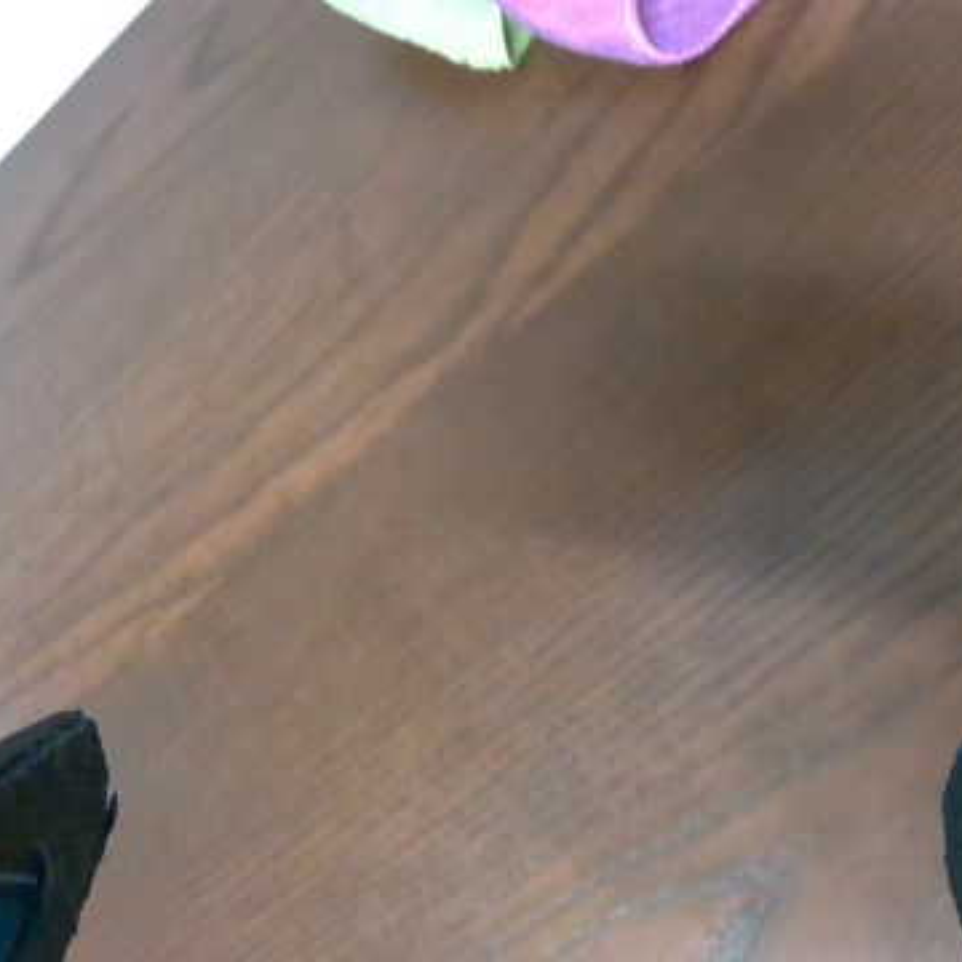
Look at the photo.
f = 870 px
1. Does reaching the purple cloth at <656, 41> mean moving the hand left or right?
Right.
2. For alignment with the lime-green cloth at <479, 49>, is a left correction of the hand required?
Yes.
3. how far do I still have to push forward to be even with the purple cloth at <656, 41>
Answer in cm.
24.5 cm.
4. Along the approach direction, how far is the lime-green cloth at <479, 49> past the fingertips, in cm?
28.3 cm.
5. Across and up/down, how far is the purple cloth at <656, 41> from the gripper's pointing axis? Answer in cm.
4.3 cm to the right, 8.3 cm up.
